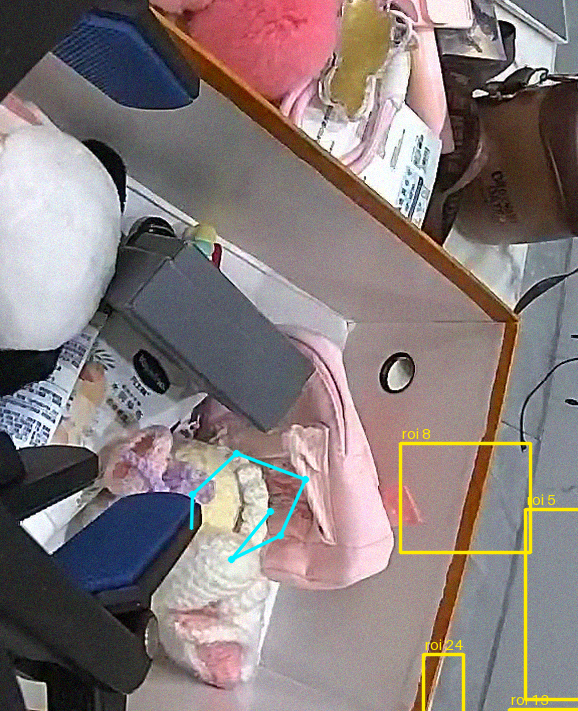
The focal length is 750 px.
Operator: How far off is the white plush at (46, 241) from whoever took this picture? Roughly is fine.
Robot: 239mm
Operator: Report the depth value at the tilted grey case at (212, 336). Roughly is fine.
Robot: 263mm
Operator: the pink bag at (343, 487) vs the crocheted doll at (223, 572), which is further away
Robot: The pink bag
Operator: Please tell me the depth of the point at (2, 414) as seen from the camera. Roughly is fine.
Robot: 267mm
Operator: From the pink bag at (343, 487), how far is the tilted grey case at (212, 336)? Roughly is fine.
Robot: 98mm
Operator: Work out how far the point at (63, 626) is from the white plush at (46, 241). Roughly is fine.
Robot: 181mm
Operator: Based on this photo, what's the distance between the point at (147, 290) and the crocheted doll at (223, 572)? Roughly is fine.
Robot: 106mm
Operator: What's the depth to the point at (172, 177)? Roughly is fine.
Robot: 314mm
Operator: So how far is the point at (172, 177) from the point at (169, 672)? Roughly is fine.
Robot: 217mm
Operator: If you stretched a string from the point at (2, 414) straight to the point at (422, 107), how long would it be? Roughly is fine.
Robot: 324mm
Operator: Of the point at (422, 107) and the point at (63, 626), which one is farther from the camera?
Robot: The point at (422, 107)
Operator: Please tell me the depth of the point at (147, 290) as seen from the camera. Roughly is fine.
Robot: 250mm
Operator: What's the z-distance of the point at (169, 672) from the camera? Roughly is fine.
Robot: 311mm
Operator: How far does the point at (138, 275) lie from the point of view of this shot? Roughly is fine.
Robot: 262mm
